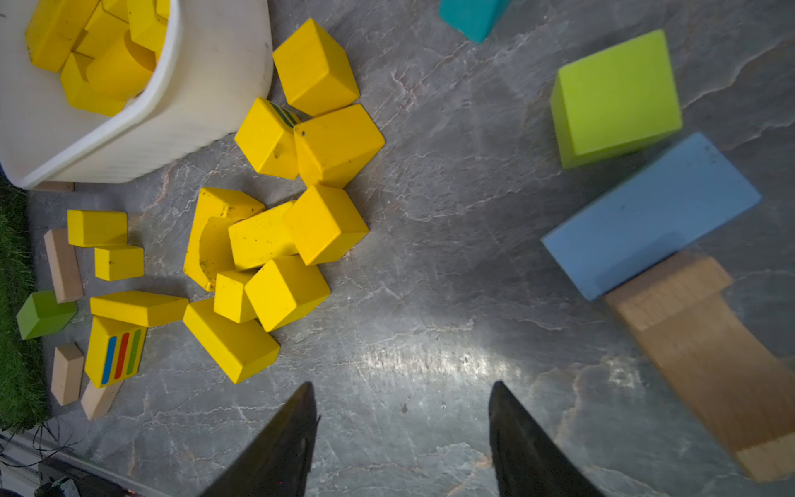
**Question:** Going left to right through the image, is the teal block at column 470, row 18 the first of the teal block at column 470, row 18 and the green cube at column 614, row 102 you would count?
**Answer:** yes

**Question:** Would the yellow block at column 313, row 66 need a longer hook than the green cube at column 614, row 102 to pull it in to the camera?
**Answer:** yes

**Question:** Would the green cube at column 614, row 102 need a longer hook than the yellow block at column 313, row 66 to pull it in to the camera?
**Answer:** no

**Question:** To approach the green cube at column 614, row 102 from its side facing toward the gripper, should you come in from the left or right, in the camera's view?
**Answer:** left

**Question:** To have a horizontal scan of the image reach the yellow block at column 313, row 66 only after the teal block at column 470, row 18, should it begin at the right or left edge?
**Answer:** right

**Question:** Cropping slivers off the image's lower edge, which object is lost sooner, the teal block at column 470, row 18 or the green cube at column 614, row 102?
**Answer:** the green cube

